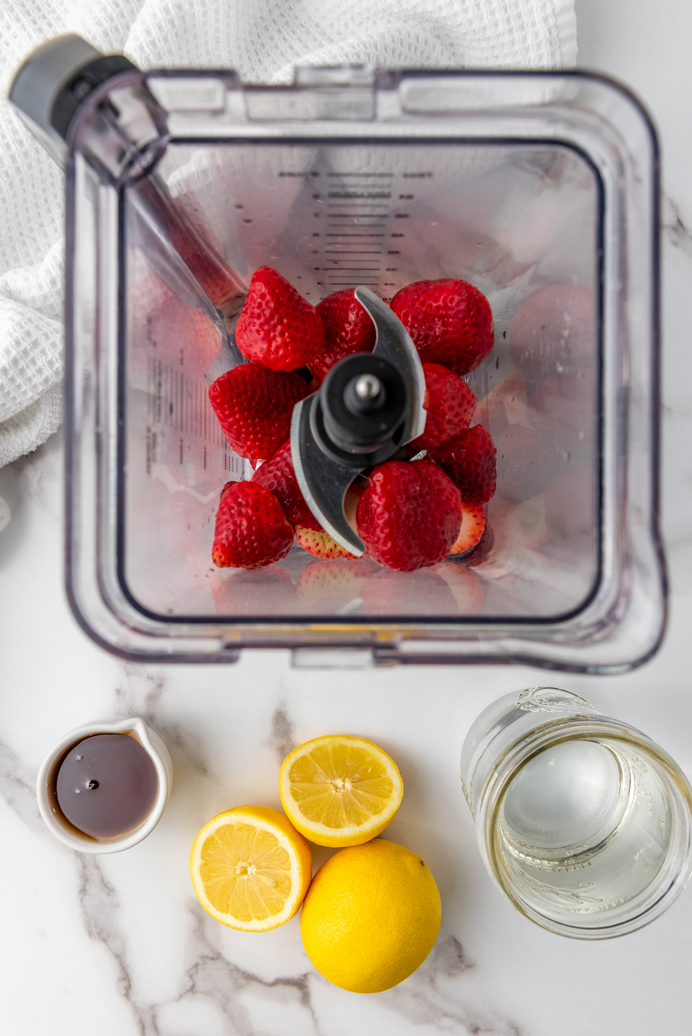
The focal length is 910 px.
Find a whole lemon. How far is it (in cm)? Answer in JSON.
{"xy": [370, 916], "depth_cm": 39.6}
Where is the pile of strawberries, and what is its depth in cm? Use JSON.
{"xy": [390, 490], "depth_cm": 33.8}
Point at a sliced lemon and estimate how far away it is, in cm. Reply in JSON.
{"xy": [250, 868], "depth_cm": 41.7}
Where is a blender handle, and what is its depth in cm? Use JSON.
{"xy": [55, 116], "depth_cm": 30.8}
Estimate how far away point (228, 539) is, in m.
0.354
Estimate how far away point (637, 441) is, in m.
0.308
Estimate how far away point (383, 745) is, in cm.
44.4
